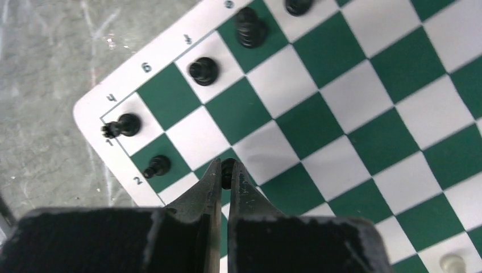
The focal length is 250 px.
Input: If x were measured leftward from the right edge, which of the black chessman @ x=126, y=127 and the image centre would have the higher x, the centre or the object?
Output: the object
Input: Suppose the image is mirrored so that its left and right trade places. Is the black chessman then on the right or left side?
Output: right
